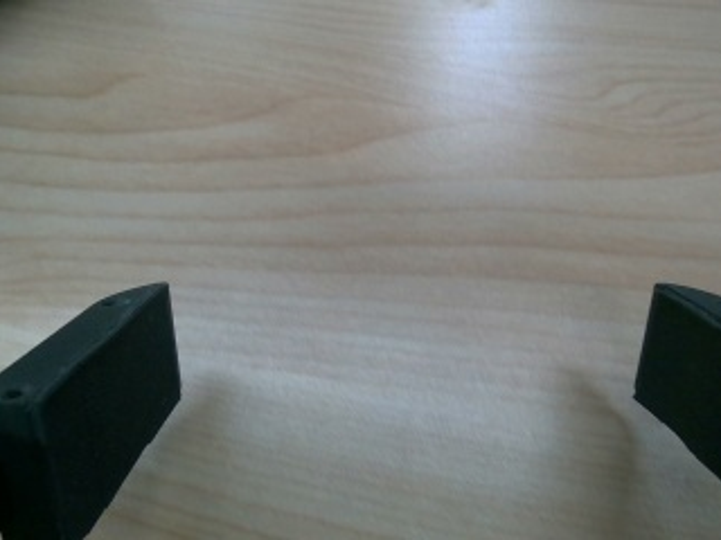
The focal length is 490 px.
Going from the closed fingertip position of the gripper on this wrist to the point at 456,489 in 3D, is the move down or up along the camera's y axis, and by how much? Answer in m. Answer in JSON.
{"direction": "down", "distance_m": 0.037}

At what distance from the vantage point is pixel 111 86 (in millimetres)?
152

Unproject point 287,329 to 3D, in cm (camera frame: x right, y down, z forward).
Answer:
(-1.7, 1.4, 11.2)

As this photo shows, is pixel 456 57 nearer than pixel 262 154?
No

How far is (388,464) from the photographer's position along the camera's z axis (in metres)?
0.098

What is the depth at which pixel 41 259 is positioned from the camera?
121 millimetres

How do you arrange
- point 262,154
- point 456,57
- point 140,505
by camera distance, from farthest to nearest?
1. point 456,57
2. point 262,154
3. point 140,505

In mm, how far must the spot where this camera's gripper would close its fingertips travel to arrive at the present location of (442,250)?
19

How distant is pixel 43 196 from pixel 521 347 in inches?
5.03

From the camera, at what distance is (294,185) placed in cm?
13.3

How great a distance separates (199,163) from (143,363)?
76 millimetres

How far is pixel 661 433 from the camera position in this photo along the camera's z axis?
101 mm

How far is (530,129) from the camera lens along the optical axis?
0.145 m

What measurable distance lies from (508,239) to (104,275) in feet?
0.329

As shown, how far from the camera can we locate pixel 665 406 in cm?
8.4

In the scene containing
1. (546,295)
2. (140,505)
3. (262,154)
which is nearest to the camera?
(140,505)

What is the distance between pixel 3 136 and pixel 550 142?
0.520ft

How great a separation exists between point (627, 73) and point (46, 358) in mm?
177

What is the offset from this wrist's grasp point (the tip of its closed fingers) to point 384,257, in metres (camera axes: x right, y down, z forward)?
(-0.004, -0.010, 0.010)

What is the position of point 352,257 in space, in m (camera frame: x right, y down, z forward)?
(-0.002, -0.003, 0.122)

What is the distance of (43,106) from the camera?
0.483 ft

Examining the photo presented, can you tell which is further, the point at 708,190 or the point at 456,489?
the point at 708,190

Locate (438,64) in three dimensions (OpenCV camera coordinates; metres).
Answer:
(0.025, -0.067, 0.159)

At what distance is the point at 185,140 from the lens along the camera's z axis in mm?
141

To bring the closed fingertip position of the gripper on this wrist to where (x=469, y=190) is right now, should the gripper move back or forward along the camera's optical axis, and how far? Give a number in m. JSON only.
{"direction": "forward", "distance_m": 0.021}

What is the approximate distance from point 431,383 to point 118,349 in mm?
63
